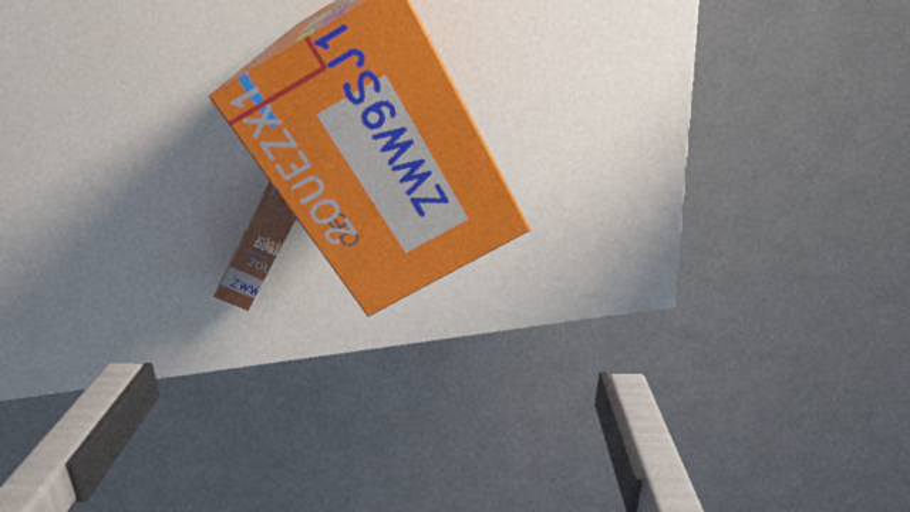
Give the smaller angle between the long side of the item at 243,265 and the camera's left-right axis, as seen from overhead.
59 deg
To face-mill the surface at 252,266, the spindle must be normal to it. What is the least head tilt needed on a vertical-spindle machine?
0 deg
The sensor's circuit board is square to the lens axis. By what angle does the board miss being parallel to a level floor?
26 deg
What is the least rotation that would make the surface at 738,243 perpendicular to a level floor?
90 deg
